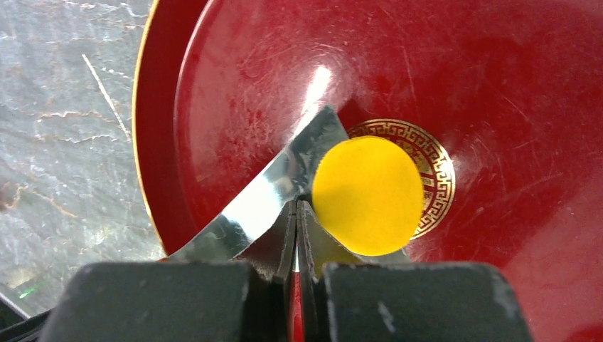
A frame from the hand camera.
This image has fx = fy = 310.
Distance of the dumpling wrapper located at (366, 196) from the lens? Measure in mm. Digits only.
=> 131
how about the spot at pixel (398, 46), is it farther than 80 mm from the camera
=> yes
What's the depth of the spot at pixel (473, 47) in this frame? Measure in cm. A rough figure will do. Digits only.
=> 13
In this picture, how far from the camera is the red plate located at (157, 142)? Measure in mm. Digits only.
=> 199
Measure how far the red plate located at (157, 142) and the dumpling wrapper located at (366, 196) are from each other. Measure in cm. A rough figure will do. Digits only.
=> 14
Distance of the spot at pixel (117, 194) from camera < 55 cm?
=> yes
